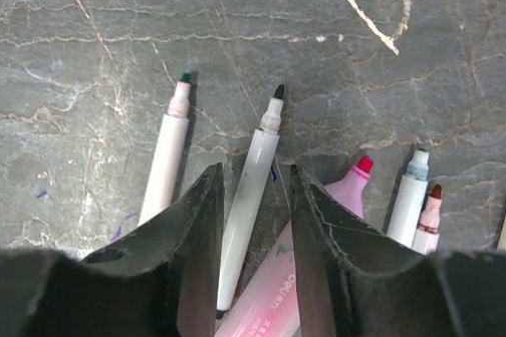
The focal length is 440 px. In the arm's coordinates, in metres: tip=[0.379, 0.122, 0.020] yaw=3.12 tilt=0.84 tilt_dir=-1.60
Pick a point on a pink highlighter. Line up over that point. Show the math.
Pink highlighter: at (256, 331)
Going straight down, the gripper lands at: (257, 170)
Gap right in the picture ≈ -0.001 m
Gap up in the picture ≈ -0.055 m
Picture right, in the arm's axes = (cos(yaw), sin(yaw)) = (cos(3.12), sin(3.12)) = (-1.000, 0.022)
Picture up, in the arm's axes = (-sin(yaw), cos(yaw)) = (-0.022, -1.000)
Move = gap right × picture right + gap up × picture up = -0.001 × (-1.000, 0.022) + (-0.055) × (-0.022, -1.000) = (0.002, 0.055) m
Target = tip + move = (0.379, 0.122) + (0.002, 0.055) = (0.381, 0.177) m
Length of the move = √(0.002² + 0.055²) = 0.055 m
Already lined up (within 0.02 m)? 0.055 ≥ 0.02, so no
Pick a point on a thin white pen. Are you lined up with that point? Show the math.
Thin white pen: at (265, 137)
Going straight down, the gripper lands at: (257, 170)
Gap right in the picture ≈ 0.003 m
Gap up in the picture ≈ 0.012 m
Picture right, in the arm's axes = (cos(yaw), sin(yaw)) = (cos(3.12), sin(3.12)) = (-1.000, 0.022)
Picture up, in the arm's axes = (-sin(yaw), cos(yaw)) = (-0.022, -1.000)
Move = gap right × picture right + gap up × picture up = 0.003 × (-1.000, 0.022) + 0.012 × (-0.022, -1.000) = (-0.003, -0.012) m
Target = tip + move = (0.379, 0.122) + (-0.003, -0.012) = (0.376, 0.110) m
Length of the move = √((-0.003)² + (-0.012)²) = 0.012 m
Lined up (within 0.02 m)? 0.012 < 0.02, so yes
